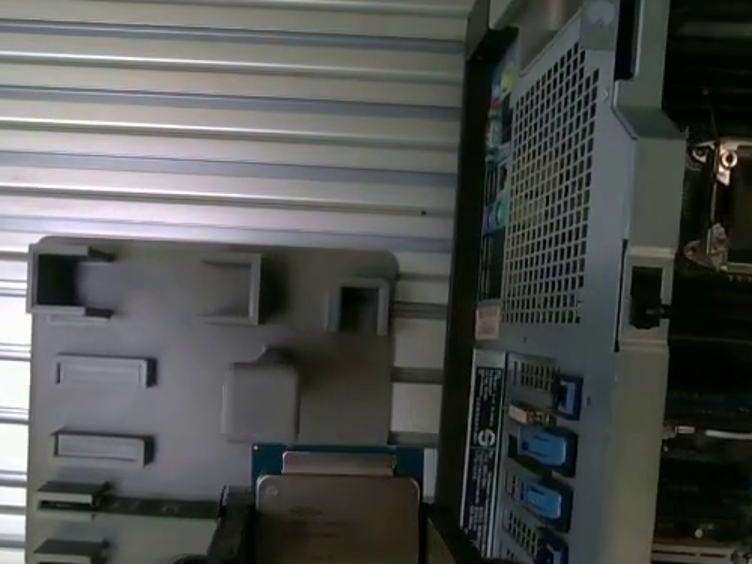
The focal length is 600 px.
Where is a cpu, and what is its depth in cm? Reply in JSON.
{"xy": [337, 543], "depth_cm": 15.5}
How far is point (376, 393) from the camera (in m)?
0.359
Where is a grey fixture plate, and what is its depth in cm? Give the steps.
Location: (185, 369)
Endpoints: (31, 406), (388, 419)
Size in pixels = √((388 - 31)² + (419 - 406)²) = 357 px
Actual size ≈ 21.7 cm
Distance from the camera = focal length × actual size / size in pixels = 600 × 21.7 / 357 = 36.5 cm
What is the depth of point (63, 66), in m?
0.360
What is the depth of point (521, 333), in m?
0.271
